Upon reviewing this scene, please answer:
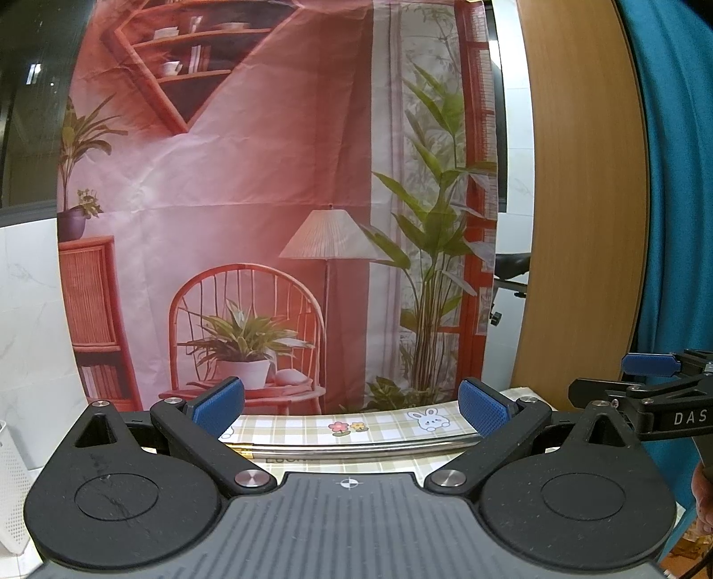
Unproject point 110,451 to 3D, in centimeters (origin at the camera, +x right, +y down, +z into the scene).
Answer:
(-5.7, 3.5, 5.7)

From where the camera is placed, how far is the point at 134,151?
24.82 inches

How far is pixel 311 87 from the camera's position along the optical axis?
2.271 ft

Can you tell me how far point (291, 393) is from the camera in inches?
34.43

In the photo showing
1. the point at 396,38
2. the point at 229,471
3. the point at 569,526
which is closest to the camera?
the point at 569,526

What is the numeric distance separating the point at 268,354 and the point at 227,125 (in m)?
0.584

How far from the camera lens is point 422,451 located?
1.869 feet

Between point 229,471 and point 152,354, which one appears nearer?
point 229,471

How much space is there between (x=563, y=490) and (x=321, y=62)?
902 millimetres

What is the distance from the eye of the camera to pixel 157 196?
2.216ft

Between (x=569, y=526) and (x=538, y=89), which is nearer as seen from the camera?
(x=569, y=526)

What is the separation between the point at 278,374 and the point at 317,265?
0.305m

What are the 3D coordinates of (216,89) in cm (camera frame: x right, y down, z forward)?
(-32.6, -51.4, 64.1)

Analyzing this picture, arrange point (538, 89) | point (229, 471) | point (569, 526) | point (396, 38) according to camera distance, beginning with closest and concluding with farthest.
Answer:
point (569, 526) → point (229, 471) → point (538, 89) → point (396, 38)

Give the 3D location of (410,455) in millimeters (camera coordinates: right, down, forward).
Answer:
(110, 289, 572)

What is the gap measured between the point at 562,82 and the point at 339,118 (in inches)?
23.67

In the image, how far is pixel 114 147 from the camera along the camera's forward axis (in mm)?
612

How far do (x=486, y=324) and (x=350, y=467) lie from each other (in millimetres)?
632

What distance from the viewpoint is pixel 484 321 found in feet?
3.128

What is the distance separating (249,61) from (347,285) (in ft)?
2.079

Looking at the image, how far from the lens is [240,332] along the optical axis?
2.636 ft

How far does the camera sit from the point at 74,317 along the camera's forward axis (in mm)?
674

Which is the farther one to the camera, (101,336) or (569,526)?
(101,336)
